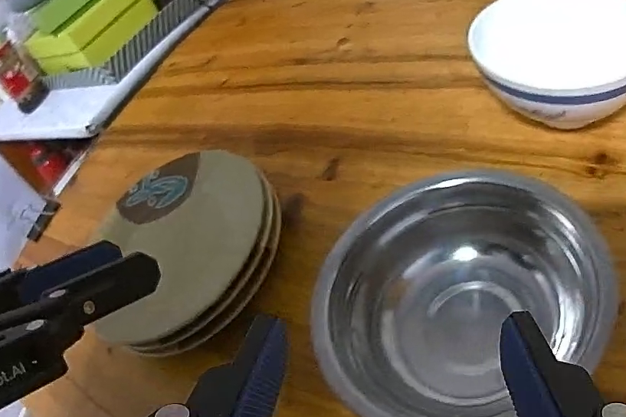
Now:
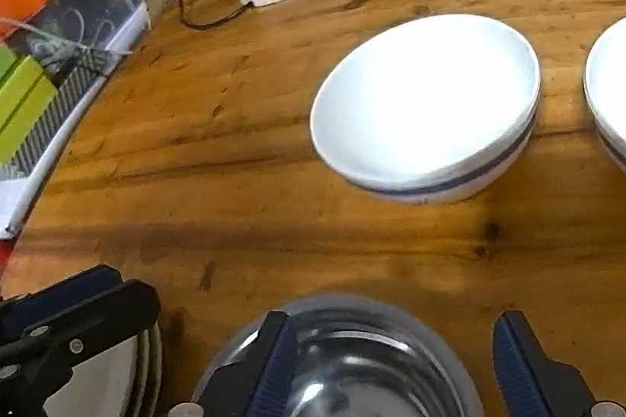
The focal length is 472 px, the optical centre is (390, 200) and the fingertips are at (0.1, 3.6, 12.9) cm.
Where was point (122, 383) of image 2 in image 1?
[242, 243]
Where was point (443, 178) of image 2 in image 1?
[578, 93]
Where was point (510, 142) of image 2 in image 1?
out of view
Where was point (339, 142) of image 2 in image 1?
[493, 60]
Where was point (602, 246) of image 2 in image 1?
out of view
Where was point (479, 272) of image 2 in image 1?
[589, 186]
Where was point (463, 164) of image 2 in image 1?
[594, 88]
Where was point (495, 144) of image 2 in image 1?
[618, 80]
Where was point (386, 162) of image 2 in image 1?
[528, 79]
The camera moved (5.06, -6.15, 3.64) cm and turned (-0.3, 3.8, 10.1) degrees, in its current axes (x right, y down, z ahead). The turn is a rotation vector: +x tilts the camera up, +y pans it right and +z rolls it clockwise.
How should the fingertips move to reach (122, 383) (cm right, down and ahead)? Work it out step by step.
In image 1: (242, 243)
Lens distortion: too large to triangulate
Depth ≈ 21.2 cm
Right of the camera ≈ -14.5 cm
Down from the camera ≈ 9.9 cm
From the fingertips = (right, down, depth) - fingertips = (-14.5, 9.9, 21.2) - (0.1, 3.6, 12.9) = (-14.6, 6.3, 8.3) cm
Between the fingers? no
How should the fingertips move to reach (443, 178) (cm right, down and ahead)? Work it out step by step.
In image 1: (578, 93)
Lens distortion: too large to triangulate
Depth ≈ 18.6 cm
Right of the camera = (x - centre x) * depth / focal length = (443 - 390) * 18.6 / 472 = 2.1 cm
Down from the camera = (y - centre y) * depth / focal length = (178 - 200) * 18.6 / 472 = -0.9 cm
From the fingertips = (right, down, depth) - fingertips = (2.1, -0.9, 18.6) - (0.1, 3.6, 12.9) = (2.0, -4.5, 5.7) cm
Between the fingers? no
